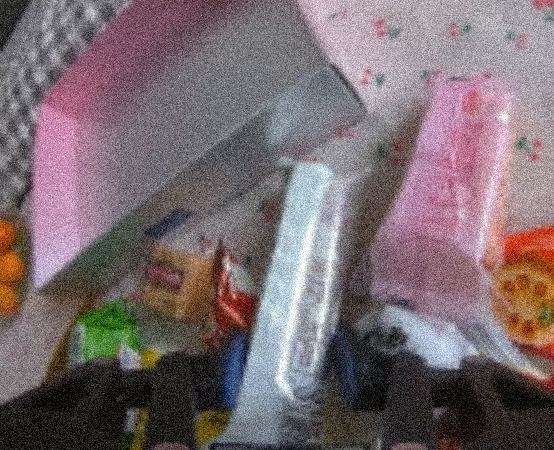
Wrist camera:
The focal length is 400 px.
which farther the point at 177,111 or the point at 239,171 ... the point at 177,111
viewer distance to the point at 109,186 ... 30.7 centimetres
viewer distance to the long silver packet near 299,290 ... 14.5 centimetres
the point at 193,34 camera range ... 29.8 centimetres
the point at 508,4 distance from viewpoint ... 15.9 centimetres
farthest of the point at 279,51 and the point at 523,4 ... the point at 279,51
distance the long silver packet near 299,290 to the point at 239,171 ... 8.3 centimetres
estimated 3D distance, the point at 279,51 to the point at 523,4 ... 14.6 centimetres
